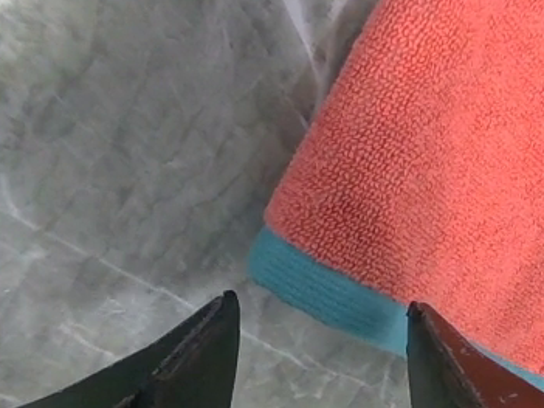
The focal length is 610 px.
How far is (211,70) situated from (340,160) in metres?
0.037

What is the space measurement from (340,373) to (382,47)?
0.103 metres

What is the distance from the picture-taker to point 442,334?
0.113 metres

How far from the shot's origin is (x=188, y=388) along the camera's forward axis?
104mm

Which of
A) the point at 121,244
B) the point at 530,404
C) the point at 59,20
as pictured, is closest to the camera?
the point at 530,404

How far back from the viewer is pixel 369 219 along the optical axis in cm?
15.1

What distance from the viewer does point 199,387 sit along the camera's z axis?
110 mm

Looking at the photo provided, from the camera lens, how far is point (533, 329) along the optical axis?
0.613ft

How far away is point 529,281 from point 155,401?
5.26 inches

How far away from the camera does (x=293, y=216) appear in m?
0.146

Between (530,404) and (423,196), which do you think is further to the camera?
(423,196)

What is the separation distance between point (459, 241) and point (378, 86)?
0.171 ft

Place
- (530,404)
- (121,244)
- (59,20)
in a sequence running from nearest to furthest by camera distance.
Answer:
1. (530,404)
2. (59,20)
3. (121,244)

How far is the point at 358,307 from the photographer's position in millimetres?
155

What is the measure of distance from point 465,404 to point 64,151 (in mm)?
107

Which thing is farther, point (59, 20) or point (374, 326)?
point (374, 326)

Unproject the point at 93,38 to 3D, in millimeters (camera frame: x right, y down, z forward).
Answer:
(-38, -36, 140)

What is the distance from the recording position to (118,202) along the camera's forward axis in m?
0.154

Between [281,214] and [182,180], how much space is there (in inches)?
1.08

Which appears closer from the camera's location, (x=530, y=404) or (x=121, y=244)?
(x=530, y=404)

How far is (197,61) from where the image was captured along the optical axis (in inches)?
5.75

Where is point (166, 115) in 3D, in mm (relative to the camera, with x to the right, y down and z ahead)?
(-24, -21, 149)

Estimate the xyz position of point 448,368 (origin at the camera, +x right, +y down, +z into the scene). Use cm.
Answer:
(2.9, 2.7, 9.5)
